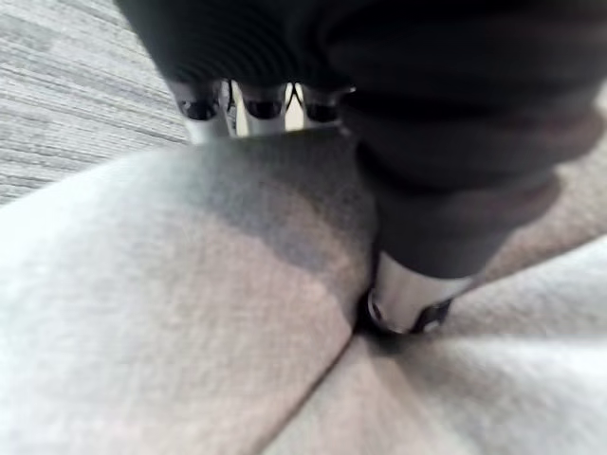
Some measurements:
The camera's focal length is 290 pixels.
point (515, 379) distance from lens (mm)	64
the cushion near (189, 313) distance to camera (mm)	55
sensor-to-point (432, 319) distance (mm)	72
